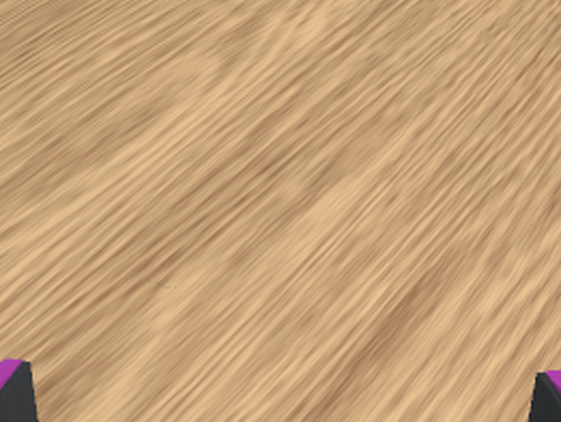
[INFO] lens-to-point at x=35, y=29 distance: 248 millimetres.
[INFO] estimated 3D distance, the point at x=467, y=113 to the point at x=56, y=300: 174 millimetres.
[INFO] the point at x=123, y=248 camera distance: 214 millimetres.
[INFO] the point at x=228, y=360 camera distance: 204 millimetres.
